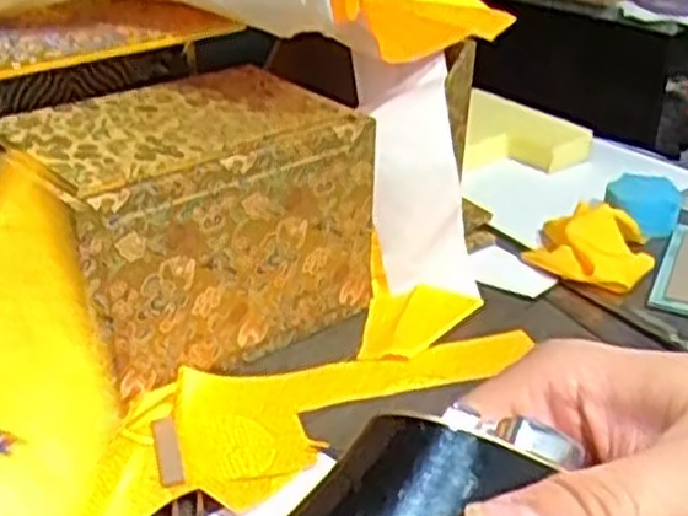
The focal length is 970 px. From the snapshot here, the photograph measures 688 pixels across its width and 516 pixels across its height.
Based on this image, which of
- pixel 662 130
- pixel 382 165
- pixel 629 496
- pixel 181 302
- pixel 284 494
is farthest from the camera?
pixel 662 130

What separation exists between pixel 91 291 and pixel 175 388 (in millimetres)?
98

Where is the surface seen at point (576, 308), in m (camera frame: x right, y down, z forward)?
(0.191, 0.042, 0.788)

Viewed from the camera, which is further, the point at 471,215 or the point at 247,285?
the point at 471,215

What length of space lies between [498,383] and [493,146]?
0.854 m

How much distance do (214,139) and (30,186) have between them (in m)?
0.127

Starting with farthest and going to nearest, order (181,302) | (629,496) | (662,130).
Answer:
1. (662,130)
2. (181,302)
3. (629,496)

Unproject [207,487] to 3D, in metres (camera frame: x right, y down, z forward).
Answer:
(-0.082, 0.137, 0.578)

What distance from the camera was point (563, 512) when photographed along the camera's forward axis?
0.605 feet

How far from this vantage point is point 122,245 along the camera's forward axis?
23.29 inches

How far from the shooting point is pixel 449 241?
778mm

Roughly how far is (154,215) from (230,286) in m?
0.093

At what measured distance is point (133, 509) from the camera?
570mm

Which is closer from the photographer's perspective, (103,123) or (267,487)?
(267,487)

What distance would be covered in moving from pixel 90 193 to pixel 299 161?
5.87 inches

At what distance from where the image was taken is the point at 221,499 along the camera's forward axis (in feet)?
1.876

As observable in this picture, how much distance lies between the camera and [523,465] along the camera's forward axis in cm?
19.9

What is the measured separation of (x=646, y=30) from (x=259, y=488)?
1029 mm

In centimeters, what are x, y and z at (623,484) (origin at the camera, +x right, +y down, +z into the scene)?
(5.5, 4.5, 19.0)

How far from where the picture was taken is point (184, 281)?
639mm

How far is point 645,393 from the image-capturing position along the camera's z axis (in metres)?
0.222

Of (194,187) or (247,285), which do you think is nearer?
(194,187)

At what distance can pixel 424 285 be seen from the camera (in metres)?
0.761
